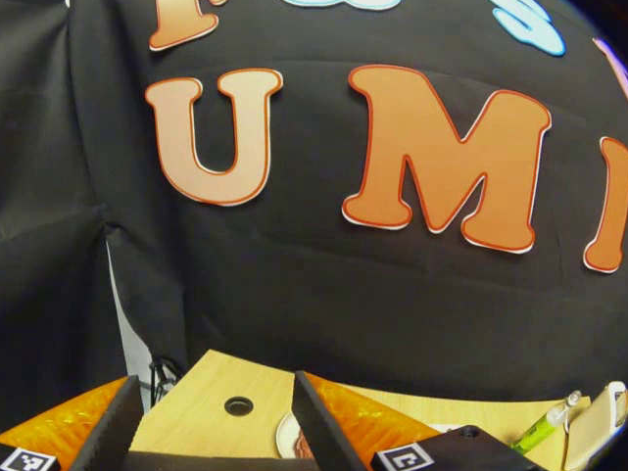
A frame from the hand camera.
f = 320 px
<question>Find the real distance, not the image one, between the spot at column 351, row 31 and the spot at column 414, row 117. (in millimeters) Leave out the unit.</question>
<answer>206</answer>
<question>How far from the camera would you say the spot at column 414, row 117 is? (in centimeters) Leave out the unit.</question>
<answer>46.4</answer>
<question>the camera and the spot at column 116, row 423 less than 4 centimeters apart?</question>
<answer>no</answer>
